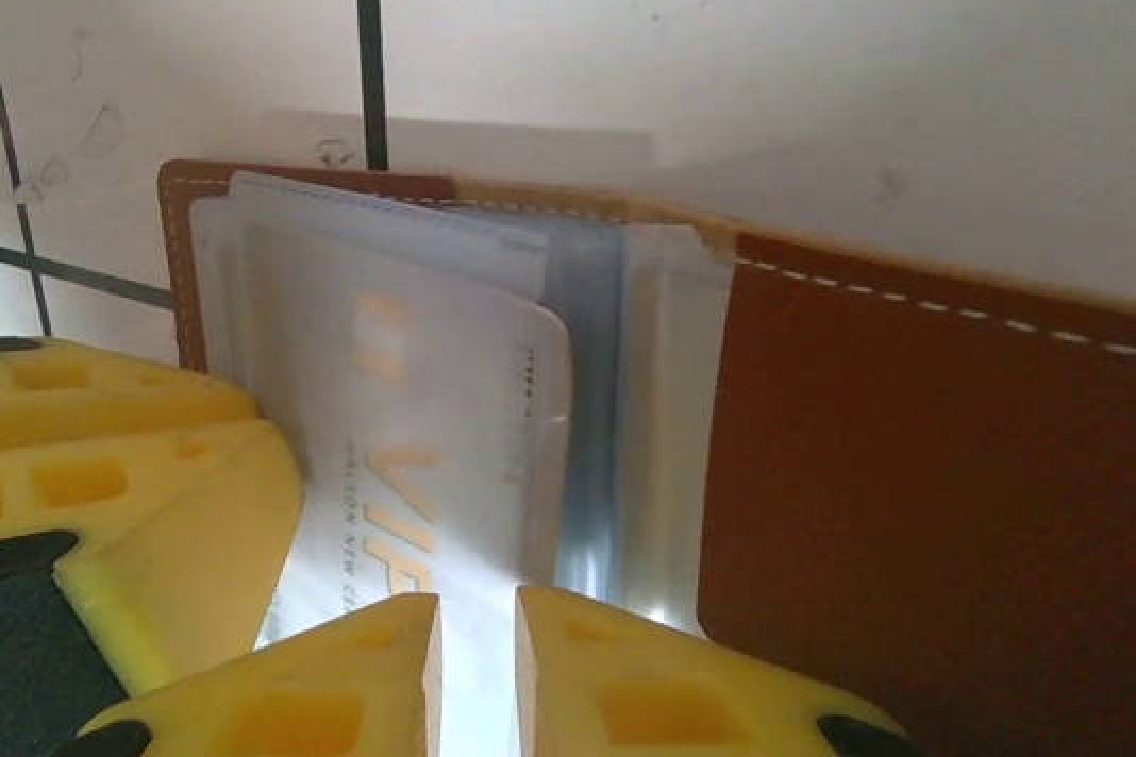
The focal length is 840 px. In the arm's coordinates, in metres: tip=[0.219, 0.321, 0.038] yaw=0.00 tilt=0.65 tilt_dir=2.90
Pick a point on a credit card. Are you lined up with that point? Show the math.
Credit card: at (420, 422)
Going straight down, the gripper lands at: (528, 587)
Error right in the picture ≈ -0.016 m
Error up in the picture ≈ 0.017 m
Picture right, in the arm's axes = (cos(yaw), sin(yaw)) = (cos(0.00), sin(0.00)) = (1.000, 0.000)
Picture up, in the arm's axes = (-sin(yaw), cos(yaw)) = (0.000, 1.000)
Move = error right × picture right + error up × picture up = -0.016 × (1.000, 0.000) + 0.017 × (0.000, 1.000) = (-0.016, 0.017) m
Goal = tip + move = (0.219, 0.321) + (-0.016, 0.017) = (0.203, 0.338) m
Distance to move = √((-0.016)² + 0.017²) = 0.023 m
Lined up (within 0.02 m)? 0.023 ≥ 0.02, so no
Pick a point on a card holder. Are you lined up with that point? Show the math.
Card holder: at (928, 509)
Going straight down, the gripper lands at: (528, 587)
Error right in the picture ≈ 0.040 m
Error up in the picture ≈ 0.025 m
Picture right, in the arm's axes = (cos(yaw), sin(yaw)) = (cos(0.00), sin(0.00)) = (1.000, 0.000)
Picture up, in the arm's axes = (-sin(yaw), cos(yaw)) = (0.000, 1.000)
Move = error right × picture right + error up × picture up = 0.040 × (1.000, 0.000) + 0.025 × (0.000, 1.000) = (0.040, 0.025) m
Goal = tip + move = (0.219, 0.321) + (0.040, 0.025) = (0.259, 0.346) m
Distance to move = √(0.040² + 0.025²) = 0.047 m
Lined up (within 0.02 m)? 0.047 ≥ 0.02, so no
